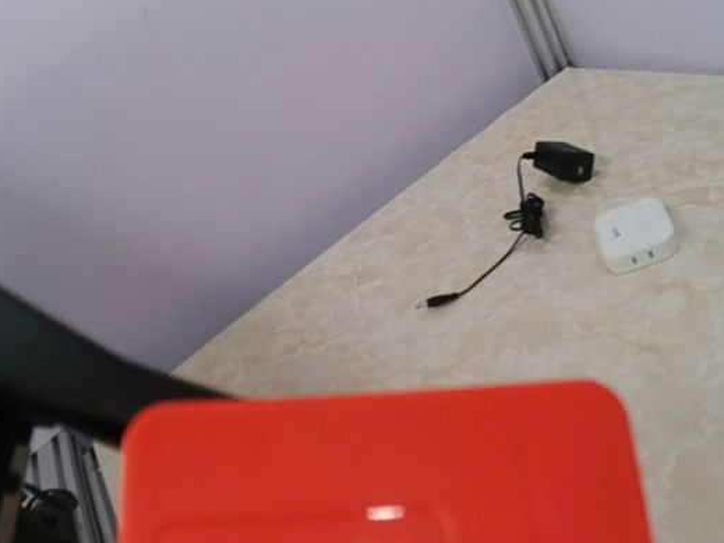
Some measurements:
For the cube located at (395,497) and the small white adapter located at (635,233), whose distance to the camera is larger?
Looks like the small white adapter.

